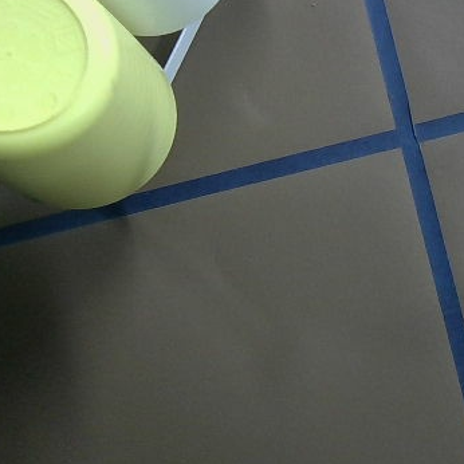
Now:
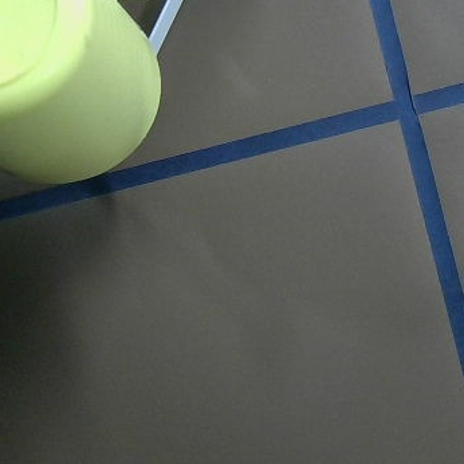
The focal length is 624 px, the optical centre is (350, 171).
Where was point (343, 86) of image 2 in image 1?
[348, 115]
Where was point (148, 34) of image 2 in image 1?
[163, 67]
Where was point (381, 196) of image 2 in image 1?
[383, 220]
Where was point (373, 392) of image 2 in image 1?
[375, 409]
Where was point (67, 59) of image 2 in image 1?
[96, 101]
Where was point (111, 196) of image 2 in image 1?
[126, 218]
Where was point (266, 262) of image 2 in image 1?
[273, 283]
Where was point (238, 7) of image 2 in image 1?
[248, 40]
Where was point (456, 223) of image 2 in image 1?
[455, 246]
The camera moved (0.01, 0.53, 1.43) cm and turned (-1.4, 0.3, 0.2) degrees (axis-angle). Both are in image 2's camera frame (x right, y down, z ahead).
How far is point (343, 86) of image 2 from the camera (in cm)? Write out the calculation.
Same point in image 1: (348, 115)
Lens distortion: small
Without the rotation = (348, 115) rotated by (1.4, -0.3, -0.2) degrees = (345, 100)
Disparity in y = 100 - 86 = 14 px
Pixels from centre = 100 - 171 = -71 px
Depth = (focal length · move down - pixels from centre · move ahead) / disparity = (624 · 0.53 - (-71) · 1.43) / 14 = (330.72 - (-101.53)) / 14 = 432.25 / 14 = 30.9 cm
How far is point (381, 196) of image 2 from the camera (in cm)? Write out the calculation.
Same point in image 1: (383, 220)
Lens distortion: small
Without the rotation = (383, 220) rotated by (1.4, -0.3, -0.2) degrees = (380, 205)
Disparity in y = 205 - 196 = 9 px, too small to triangulate
Estimated depth ≈ 30.8 cm
